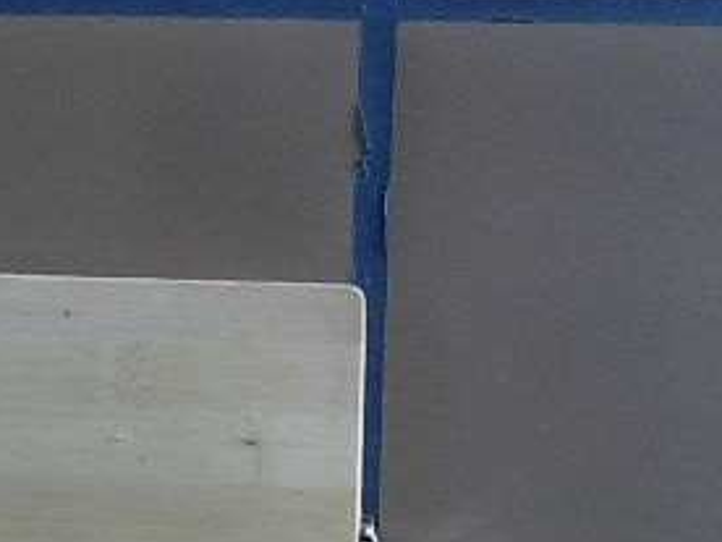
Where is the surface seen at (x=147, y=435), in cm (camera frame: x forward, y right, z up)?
(32.9, -5.9, -4.5)

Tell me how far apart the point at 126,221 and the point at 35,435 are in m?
0.066

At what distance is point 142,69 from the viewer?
1.145 ft

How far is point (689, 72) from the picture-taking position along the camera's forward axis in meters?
0.346

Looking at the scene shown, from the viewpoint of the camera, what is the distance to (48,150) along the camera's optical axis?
348 millimetres

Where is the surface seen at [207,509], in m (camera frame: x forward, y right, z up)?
(0.327, -0.042, -0.065)

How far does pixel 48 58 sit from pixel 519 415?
0.555 feet

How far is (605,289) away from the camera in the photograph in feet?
1.124

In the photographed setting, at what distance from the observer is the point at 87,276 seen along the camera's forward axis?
34.5 cm

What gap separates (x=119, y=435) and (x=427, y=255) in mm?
100

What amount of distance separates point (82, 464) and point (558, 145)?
0.160m

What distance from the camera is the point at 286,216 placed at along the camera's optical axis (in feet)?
1.133

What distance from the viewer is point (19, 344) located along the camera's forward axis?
1.089 ft

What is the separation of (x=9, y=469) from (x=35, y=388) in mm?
23

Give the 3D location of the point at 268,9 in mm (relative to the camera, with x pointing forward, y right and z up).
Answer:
(349, -27, 75)

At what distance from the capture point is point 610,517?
13.34 inches

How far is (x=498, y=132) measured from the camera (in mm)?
346

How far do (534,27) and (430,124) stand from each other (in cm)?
4.0
